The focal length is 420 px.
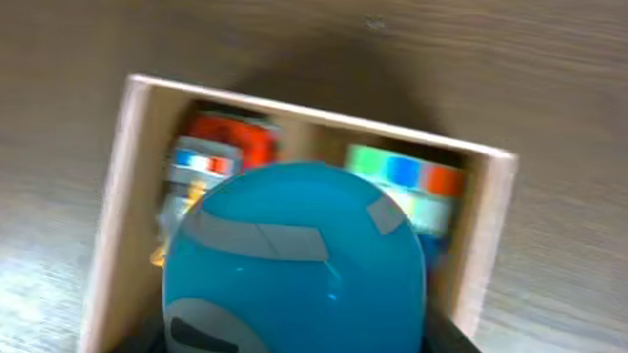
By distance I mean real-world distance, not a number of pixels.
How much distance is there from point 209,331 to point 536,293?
0.919 ft

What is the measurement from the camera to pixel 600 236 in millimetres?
282

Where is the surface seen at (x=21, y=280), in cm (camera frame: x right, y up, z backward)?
(-25.1, -9.0, -33.7)

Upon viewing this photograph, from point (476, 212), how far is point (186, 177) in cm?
15.5

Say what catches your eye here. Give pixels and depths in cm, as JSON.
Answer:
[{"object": "blue rounded toy", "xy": [296, 265], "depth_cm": 6.9}]

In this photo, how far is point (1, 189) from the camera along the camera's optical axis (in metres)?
0.335

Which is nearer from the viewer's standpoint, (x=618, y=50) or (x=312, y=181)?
(x=312, y=181)

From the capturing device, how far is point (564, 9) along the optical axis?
0.276m

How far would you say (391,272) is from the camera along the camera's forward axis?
0.235 ft

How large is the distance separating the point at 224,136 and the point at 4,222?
236 mm

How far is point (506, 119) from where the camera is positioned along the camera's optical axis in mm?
284

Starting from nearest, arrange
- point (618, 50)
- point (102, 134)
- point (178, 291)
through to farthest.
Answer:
point (178, 291) → point (618, 50) → point (102, 134)

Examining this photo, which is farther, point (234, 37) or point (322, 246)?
point (234, 37)

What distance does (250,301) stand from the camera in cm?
6.7

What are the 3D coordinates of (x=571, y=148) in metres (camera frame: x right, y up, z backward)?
(0.166, 0.019, -0.281)

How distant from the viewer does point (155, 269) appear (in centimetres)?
27.4

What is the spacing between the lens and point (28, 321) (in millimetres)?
338

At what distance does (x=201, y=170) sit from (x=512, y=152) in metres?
0.203
